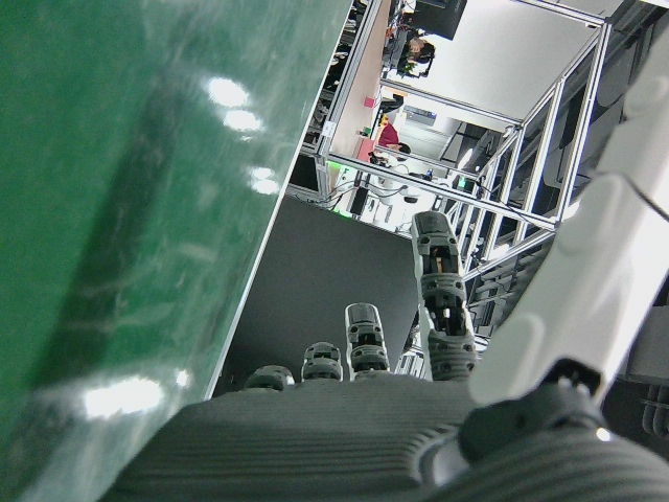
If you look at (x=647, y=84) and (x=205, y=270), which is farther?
(x=205, y=270)

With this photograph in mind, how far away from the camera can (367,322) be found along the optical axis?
0.786 ft

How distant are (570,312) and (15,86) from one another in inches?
3.17

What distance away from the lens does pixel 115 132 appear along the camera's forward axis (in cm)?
8.7

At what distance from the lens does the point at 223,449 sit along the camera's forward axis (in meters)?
0.08

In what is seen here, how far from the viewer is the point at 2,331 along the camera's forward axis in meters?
0.07

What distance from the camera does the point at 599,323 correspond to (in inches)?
2.73

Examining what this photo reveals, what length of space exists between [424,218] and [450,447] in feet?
0.47

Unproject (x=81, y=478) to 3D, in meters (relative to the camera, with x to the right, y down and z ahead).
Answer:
(-0.067, 0.059, 0.127)

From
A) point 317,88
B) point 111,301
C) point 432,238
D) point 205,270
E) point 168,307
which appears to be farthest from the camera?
point 317,88

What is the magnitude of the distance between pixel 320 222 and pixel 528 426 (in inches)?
20.85

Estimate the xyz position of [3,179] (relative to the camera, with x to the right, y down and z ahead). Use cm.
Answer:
(-4.4, -1.0, 6.4)

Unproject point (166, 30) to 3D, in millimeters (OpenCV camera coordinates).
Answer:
(-32, -43, 92)

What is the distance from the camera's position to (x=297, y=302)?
2.046 feet

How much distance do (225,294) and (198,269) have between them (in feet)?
0.22

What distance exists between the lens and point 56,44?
2.57 inches

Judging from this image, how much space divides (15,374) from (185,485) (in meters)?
0.04

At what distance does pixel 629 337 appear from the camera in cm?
7.0

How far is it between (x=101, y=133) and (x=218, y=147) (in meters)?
0.06

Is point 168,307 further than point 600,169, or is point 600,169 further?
point 168,307

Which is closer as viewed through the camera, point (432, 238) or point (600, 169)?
point (600, 169)

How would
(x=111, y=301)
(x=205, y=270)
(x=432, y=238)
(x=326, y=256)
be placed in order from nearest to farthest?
(x=111, y=301) < (x=205, y=270) < (x=432, y=238) < (x=326, y=256)

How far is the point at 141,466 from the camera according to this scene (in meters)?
0.07
